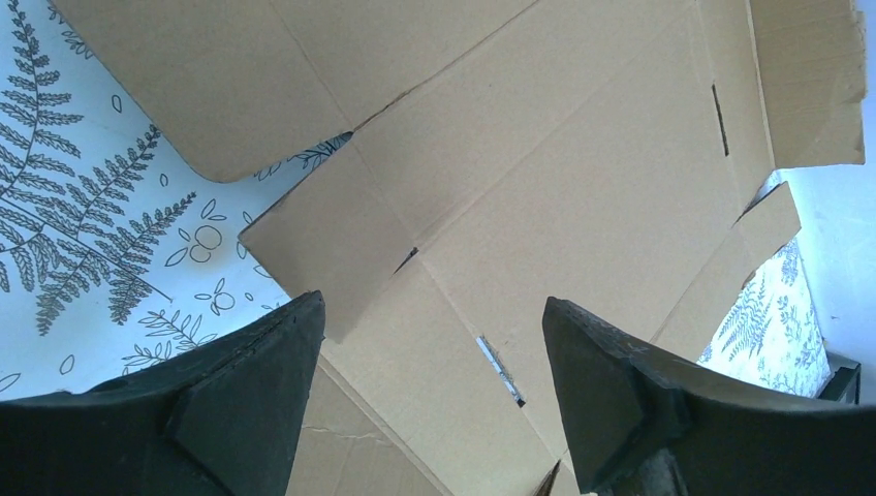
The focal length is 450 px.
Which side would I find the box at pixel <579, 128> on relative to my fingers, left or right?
right
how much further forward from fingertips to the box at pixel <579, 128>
about 12.8 centimeters
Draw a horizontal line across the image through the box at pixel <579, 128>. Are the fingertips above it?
no
